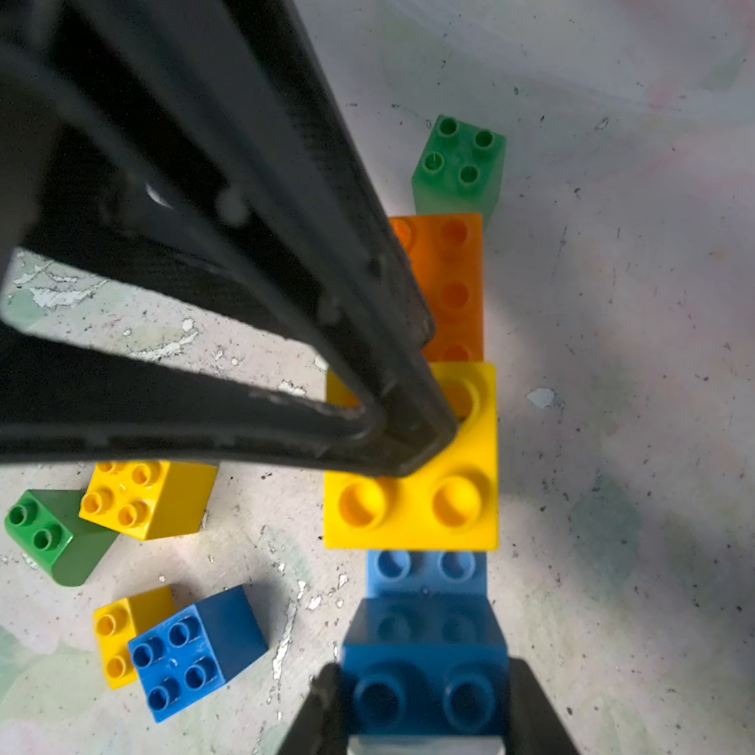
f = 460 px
[request] If the arm swaps the places of the yellow square brick at (431, 511) and the blue brick at (206, 643), which way does the yellow square brick at (431, 511) travel in the image, left or right? Format: JSON
[reply] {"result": "left"}
[request] In top-left-origin pixel coordinates, would checking whether the y of the yellow square brick at (431, 511) is below the y of the blue brick at (206, 643) numerically return true? Format: JSON
[reply] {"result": "yes"}
[request] If you nudge a selection box from the blue brick at (206, 643) to the yellow square brick at (431, 511) on this image using arrow keys, do you press left or right? Format: JSON
[reply] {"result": "right"}
